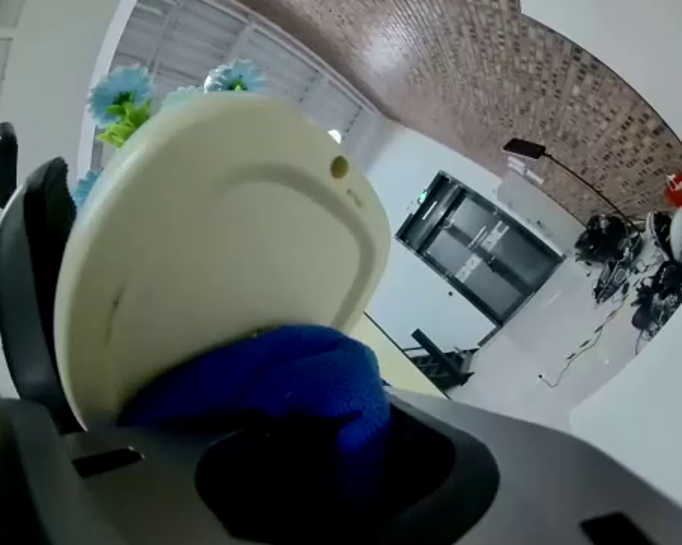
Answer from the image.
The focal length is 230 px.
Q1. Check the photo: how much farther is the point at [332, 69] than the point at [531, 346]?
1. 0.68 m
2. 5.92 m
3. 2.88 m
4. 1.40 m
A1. 4

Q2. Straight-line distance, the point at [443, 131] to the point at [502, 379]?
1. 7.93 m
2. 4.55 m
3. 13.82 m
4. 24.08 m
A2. 2

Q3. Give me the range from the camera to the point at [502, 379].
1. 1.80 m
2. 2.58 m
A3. 2

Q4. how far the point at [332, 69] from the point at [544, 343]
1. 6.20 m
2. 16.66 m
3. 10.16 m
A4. 1

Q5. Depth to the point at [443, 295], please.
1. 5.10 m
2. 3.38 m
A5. 1

